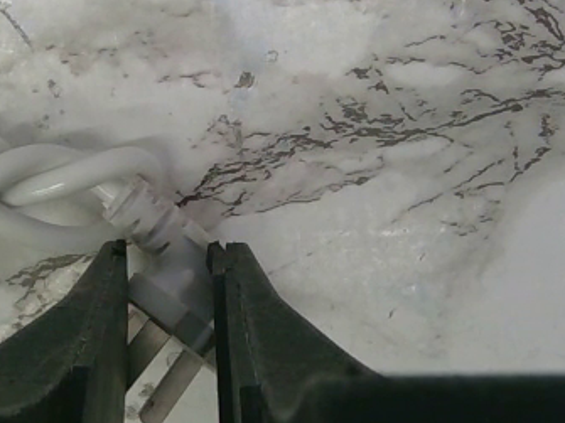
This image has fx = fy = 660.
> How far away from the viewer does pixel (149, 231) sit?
~0.150 m
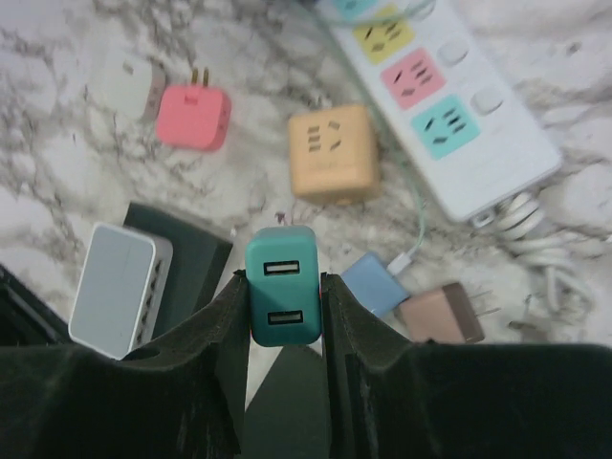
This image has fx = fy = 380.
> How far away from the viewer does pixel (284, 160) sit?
~0.319 m
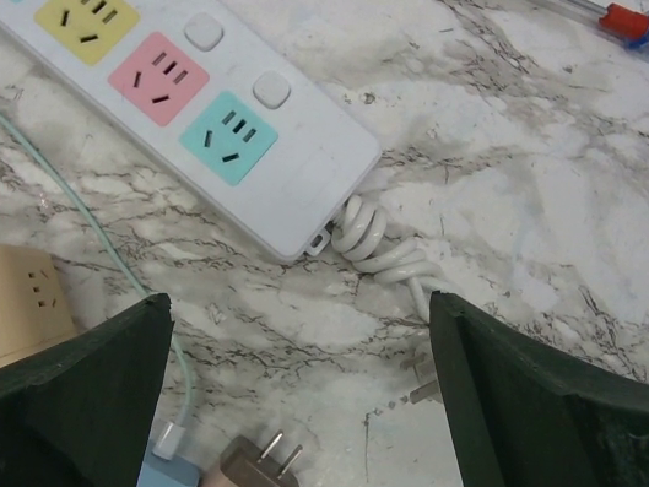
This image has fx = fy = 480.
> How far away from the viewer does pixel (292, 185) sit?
~0.229 m
